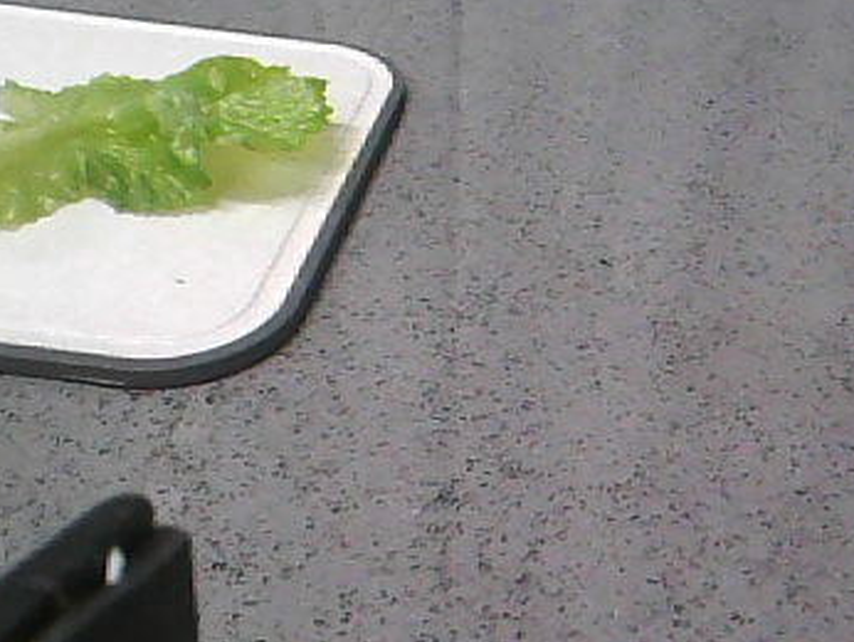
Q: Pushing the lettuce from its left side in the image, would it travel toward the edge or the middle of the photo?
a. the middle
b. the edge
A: a
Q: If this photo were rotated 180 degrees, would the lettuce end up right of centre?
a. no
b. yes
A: b
